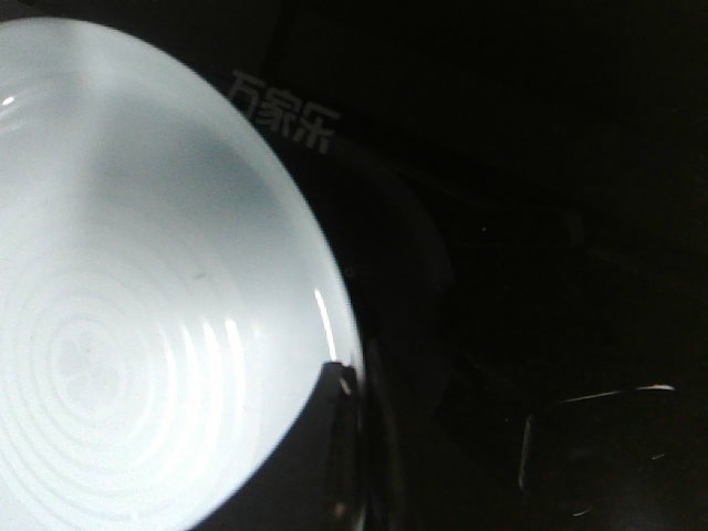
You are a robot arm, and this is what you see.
[request] If you stretched a string from the spot at pixel (594, 44) straight to the spot at pixel (466, 360), how long would it be? Reply in plain English.
[reply] Just about 10.4 centimeters.
[request] Who is nearer to the camera, the spot at pixel (95, 510) or the spot at pixel (204, 47)? Reply in plain English.
[reply] The spot at pixel (95, 510) is closest.
[request] Tell me the depth offset from the spot at pixel (112, 409) to the spot at pixel (594, 44). Reply in plain English.
[reply] About 3.0 centimeters.
[request] nearer the camera? the spot at pixel (249, 516) or the spot at pixel (386, 339)
Reply in plain English.
[reply] It's the spot at pixel (249, 516).
